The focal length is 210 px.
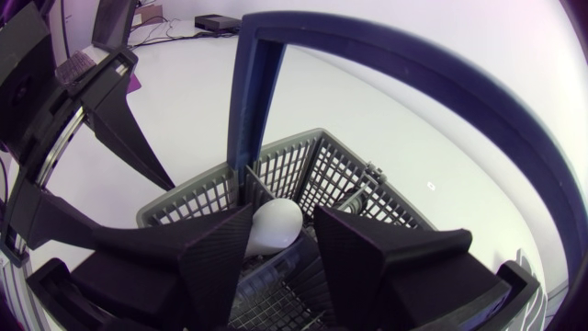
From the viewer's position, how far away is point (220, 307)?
0.058 meters

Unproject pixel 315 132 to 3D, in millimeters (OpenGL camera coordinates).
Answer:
(24, 18, -165)

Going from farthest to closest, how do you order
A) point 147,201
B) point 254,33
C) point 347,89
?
1. point 347,89
2. point 147,201
3. point 254,33

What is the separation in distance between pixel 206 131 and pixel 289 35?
0.291m

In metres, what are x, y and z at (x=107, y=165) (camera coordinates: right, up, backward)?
(-0.266, -0.017, -0.229)

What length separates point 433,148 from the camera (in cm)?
40.7

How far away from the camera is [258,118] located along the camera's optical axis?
101mm

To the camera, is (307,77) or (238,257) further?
(307,77)

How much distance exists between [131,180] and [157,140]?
83 millimetres

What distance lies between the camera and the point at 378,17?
0.463 meters

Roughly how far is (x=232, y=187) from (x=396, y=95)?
585mm

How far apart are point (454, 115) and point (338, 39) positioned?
611mm

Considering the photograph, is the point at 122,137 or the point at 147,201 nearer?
the point at 122,137

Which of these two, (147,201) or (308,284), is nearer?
(308,284)

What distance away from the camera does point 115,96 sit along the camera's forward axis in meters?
0.086

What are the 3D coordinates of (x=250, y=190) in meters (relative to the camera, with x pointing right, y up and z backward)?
(-0.023, -0.024, -0.135)

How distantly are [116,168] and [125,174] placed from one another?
2.3 cm

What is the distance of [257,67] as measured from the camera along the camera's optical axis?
0.078 metres

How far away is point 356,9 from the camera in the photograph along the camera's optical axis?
1.616 ft

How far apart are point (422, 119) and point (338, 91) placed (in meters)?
0.262

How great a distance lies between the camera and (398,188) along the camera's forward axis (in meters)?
0.299

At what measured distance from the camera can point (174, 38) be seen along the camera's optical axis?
2.145 ft

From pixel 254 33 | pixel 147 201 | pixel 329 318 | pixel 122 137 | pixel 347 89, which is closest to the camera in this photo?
pixel 254 33
